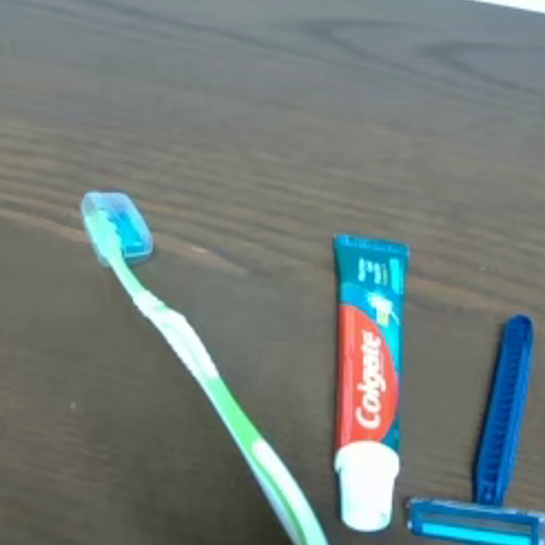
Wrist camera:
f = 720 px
Does the toothpaste tube measure wider than 0.05m across? Write 1 for yes and 0 for no. -> 0
What's the range from the camera to the toothbrush seen at (116, 224)? [m] No need to be exact. Tell me briefly. -> The toothbrush seen at (116, 224) sits about 0.32m away.
